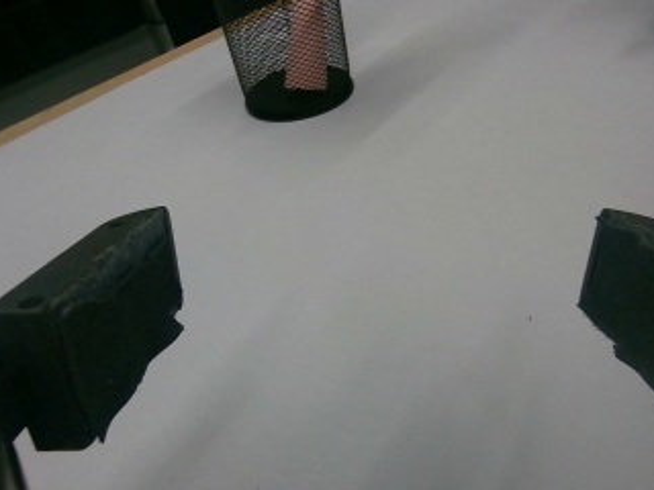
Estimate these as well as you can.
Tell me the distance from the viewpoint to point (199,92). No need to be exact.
Approx. 0.38 m
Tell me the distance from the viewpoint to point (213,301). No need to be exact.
Approx. 0.20 m
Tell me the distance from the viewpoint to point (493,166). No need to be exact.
Approx. 0.24 m
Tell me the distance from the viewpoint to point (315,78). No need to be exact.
Approx. 0.30 m
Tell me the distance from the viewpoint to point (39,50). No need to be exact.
Approx. 1.52 m
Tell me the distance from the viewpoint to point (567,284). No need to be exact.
Approx. 0.17 m
